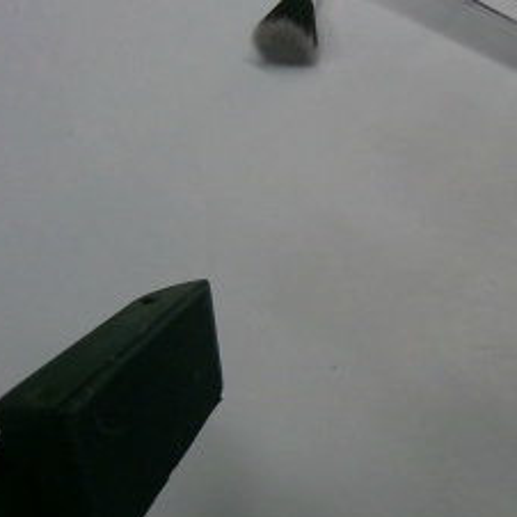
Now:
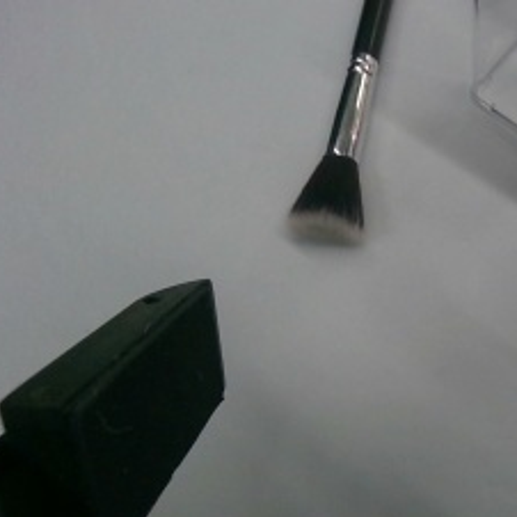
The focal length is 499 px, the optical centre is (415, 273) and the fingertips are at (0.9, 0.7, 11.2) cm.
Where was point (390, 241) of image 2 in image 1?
[339, 64]
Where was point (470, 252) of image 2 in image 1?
[404, 66]
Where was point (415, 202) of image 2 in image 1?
[360, 34]
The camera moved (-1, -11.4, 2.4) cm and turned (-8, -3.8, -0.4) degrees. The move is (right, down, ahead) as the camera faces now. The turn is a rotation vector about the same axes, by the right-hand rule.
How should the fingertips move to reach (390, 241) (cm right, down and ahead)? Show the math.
Same point in image 1: (339, 64)
Lens distortion: small
Without the rotation = (339, 64) rotated by (8, 3.8, 0.4) degrees = (370, -22)
Disparity in y = -22 - 241 = -263 px
Pixels from centre = -22 - 273 = -295 px
Depth = (focal length * move down - pixels from centre * move ahead) / disparity = (499 * (-11.4) - (-295) * 2.4) / (-263) = (-5688.6 - (-708)) / (-263) = -4980.6 / (-263) = 18.9 cm
Right of the camera = (x - centre x) * depth / focal length = (390 - 415) * 18.9 / 499 = -0.9 cm
Down from the camera = (y - centre y) * depth / focal length = (241 - 273) * 18.9 / 499 = -1.2 cm
From the fingertips = (right, down, depth) - fingertips = (-0.9, -1.2, 18.9) - (0.9, 0.7, 11.2) = (-1.8, -1.9, 7.7) cm
Between the fingers? no
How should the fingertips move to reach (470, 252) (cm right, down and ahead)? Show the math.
Same point in image 1: (404, 66)
Lens distortion: small
Without the rotation = (404, 66) rotated by (8, 3.8, 0.4) degrees = (439, -21)
Disparity in y = -21 - 252 = -273 px
Pixels from centre = -21 - 273 = -294 px
Depth = (focal length * move down - pixels from centre * move ahead) / disparity = (499 * (-11.4) - (-294) * 2.4) / (-273) = (-5688.6 - (-705.6)) / (-273) = -4983 / (-273) = 18.3 cm
Right of the camera = (x - centre x) * depth / focal length = (470 - 415) * 18.3 / 499 = 2.0 cm
Down from the camera = (y - centre y) * depth / focal length = (252 - 273) * 18.3 / 499 = -0.8 cm
From the fingertips = (right, down, depth) - fingertips = (2.0, -0.8, 18.3) - (0.9, 0.7, 11.2) = (1.1, -1.5, 7.1) cm
Between the fingers? no
